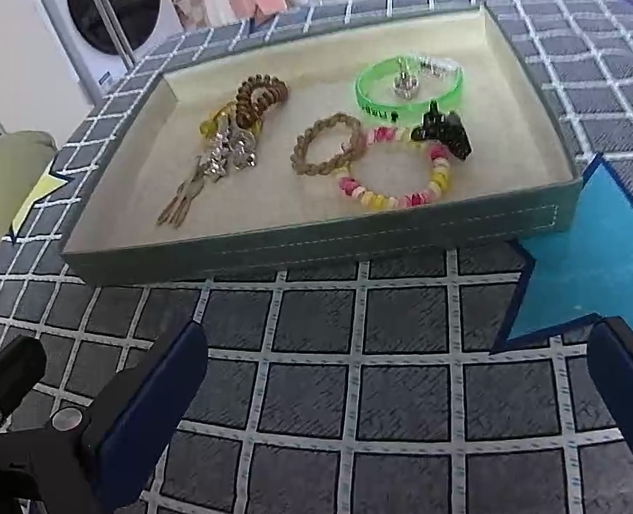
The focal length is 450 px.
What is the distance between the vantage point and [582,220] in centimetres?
19.7

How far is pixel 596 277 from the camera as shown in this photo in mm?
177

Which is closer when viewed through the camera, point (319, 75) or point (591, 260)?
point (591, 260)

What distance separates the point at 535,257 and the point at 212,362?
0.162m

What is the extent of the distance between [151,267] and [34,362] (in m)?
0.102

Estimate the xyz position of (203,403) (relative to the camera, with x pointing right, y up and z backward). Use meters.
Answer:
(-0.054, -0.069, -0.200)

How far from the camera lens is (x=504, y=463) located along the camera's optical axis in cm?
14.6

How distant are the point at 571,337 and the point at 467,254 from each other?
65mm

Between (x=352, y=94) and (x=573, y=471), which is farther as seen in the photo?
(x=352, y=94)

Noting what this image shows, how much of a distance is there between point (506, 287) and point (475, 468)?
3.29 inches

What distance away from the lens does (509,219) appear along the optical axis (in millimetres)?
190

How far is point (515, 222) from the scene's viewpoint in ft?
0.629

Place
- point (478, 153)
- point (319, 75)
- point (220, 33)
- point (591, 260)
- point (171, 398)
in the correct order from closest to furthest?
point (171, 398), point (591, 260), point (478, 153), point (319, 75), point (220, 33)

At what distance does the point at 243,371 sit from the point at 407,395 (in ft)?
0.249

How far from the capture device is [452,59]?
308 millimetres

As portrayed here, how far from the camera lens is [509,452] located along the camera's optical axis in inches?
5.83

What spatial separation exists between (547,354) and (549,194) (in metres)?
0.070

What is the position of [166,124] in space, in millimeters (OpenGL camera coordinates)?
(-133, 110, -364)

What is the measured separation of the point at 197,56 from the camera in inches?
17.69

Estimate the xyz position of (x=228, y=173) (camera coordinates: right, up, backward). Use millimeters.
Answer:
(-59, 54, -292)

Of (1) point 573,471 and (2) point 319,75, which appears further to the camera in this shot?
(2) point 319,75

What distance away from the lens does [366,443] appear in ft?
0.553

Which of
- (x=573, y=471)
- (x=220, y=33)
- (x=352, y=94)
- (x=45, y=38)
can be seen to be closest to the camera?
(x=573, y=471)
